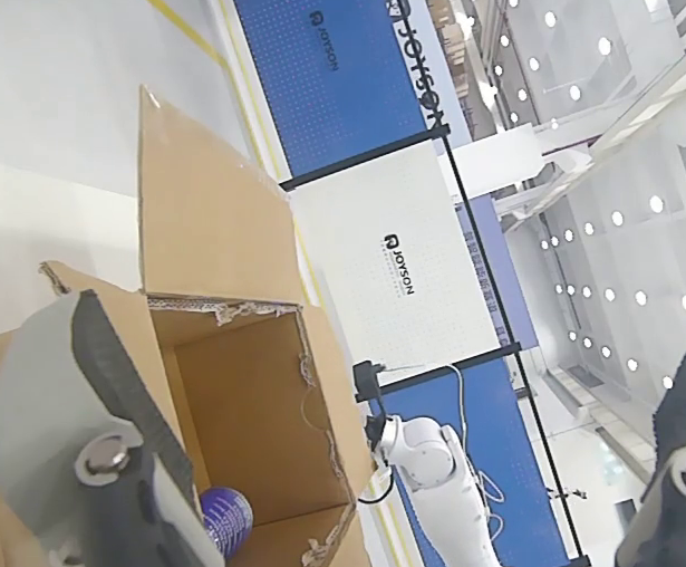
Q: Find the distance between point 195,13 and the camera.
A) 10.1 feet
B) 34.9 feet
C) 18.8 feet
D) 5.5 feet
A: A) 10.1 feet
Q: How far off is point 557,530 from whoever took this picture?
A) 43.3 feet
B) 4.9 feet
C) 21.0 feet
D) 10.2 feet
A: D) 10.2 feet
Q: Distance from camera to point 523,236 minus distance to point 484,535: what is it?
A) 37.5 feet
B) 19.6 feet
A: B) 19.6 feet
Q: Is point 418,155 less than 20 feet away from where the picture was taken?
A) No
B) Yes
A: B) Yes
